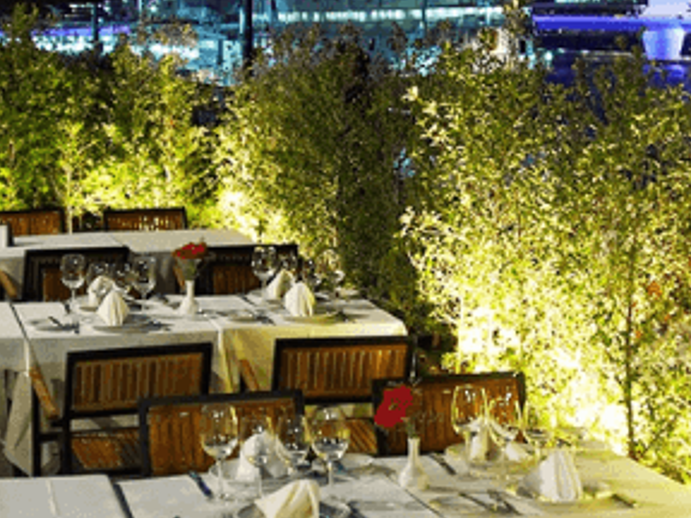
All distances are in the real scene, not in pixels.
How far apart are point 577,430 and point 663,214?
2.86ft

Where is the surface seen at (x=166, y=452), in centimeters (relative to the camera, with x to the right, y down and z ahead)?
(-53, 57, 492)

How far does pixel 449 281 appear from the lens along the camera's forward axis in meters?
6.74

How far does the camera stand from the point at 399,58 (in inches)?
400

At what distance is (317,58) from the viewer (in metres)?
11.0

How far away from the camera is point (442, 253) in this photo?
678 cm

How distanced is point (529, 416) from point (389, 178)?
179 inches

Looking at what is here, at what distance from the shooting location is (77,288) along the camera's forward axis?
7.24m

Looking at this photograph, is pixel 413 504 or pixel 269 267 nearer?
pixel 413 504

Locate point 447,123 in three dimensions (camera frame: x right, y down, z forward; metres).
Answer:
(0.47, -0.62, 7.54)

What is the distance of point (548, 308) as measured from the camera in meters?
5.76

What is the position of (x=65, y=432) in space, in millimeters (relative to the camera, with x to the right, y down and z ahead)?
(-977, 608, 5831)

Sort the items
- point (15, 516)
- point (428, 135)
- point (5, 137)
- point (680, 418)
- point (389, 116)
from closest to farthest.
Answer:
point (15, 516) → point (680, 418) → point (428, 135) → point (389, 116) → point (5, 137)

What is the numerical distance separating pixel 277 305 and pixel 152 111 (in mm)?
5197

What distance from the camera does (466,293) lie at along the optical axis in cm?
658

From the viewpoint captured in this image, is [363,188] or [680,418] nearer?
[680,418]

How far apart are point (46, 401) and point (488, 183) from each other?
6.22 ft

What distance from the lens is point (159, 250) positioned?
917cm

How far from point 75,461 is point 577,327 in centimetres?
187

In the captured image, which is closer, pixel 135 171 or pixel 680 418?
pixel 680 418

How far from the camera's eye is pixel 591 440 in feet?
15.7

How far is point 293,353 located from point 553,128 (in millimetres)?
1408

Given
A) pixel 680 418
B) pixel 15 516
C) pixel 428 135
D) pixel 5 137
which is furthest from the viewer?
pixel 5 137
